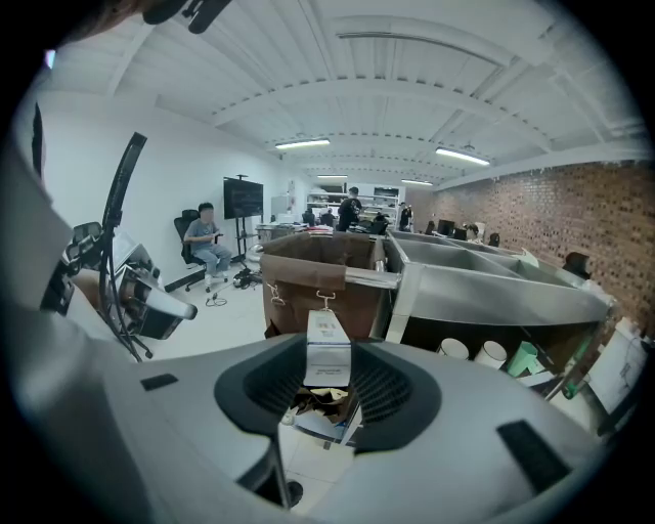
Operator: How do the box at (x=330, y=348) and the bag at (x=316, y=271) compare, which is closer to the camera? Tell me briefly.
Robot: Closer: the box
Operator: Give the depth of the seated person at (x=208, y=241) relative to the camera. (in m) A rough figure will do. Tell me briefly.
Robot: Close to 2.1 m.
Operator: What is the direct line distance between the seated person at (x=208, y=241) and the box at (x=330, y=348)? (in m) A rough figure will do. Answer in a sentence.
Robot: I'd say 2.7 m.
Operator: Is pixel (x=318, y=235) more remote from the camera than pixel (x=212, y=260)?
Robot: nope
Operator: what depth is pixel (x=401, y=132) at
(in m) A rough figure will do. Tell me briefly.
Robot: 2.4 m, roughly.
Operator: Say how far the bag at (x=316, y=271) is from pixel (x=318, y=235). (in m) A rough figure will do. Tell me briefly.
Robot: ~0.4 m
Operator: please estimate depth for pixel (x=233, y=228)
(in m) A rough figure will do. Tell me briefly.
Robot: Approximately 3.0 m.
